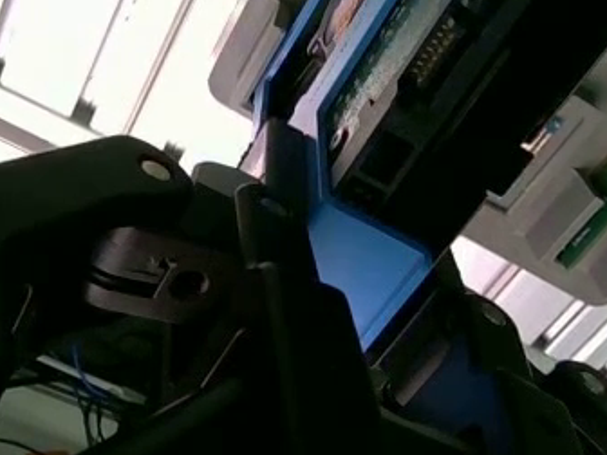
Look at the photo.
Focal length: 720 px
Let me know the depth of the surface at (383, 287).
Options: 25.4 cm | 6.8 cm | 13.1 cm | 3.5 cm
13.1 cm
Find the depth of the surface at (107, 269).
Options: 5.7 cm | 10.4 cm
10.4 cm
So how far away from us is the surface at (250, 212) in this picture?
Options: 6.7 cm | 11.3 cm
11.3 cm
